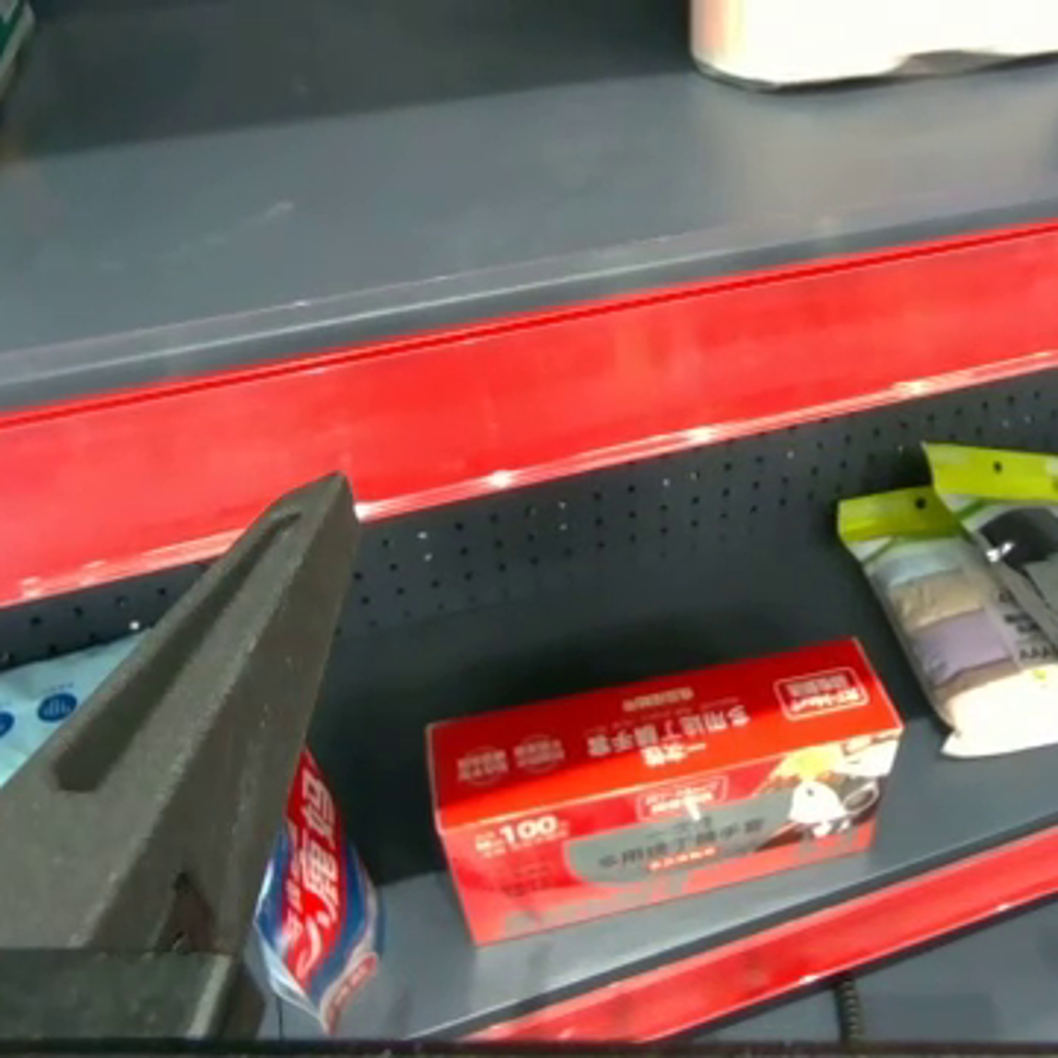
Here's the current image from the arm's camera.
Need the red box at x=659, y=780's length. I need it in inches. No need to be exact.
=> about 9 inches
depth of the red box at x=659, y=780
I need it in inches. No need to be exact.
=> about 19 inches
